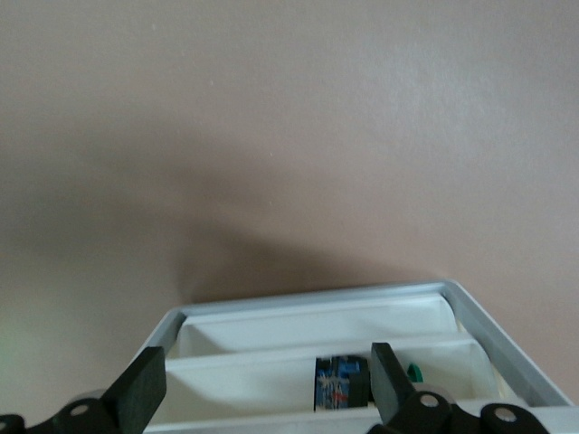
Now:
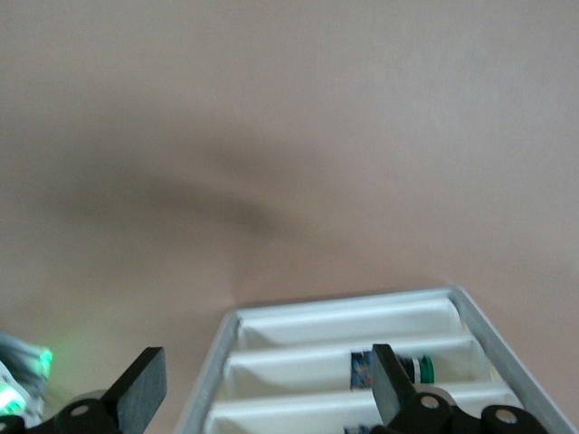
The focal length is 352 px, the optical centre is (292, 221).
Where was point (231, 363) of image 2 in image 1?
hidden
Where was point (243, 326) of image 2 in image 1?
[187, 327]
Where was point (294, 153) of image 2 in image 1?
[253, 106]
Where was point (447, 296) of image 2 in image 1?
[439, 291]
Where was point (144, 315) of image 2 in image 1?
[68, 311]
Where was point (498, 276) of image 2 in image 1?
[500, 267]
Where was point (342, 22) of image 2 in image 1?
out of view
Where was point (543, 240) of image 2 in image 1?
[553, 223]
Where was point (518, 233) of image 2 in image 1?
[524, 214]
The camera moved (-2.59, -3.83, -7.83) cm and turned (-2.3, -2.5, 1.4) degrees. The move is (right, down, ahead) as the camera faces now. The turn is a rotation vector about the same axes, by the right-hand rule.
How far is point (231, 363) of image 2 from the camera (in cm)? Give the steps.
In image 1: hidden, so can't triangulate
Depth by eye ≈ 36.3 cm
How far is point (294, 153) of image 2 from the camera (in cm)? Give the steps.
In image 1: (253, 106)
Lens distortion: small
With the camera's turn undone = (253, 106) rotated by (2.3, 2.5, -1.4) degrees = (265, 91)
Parallax in y = 91 - 153 = -62 px
Pixels from centre = 91 - 221 = -130 px
Depth = (focal length · move down - pixels from centre · move ahead) / parallax = (352 · (-3.83) - (-130) · (-7.83)) / (-62) = (-1348.16 - 1017.9) / (-62) = -2366.06 / (-62) = 38.2 cm
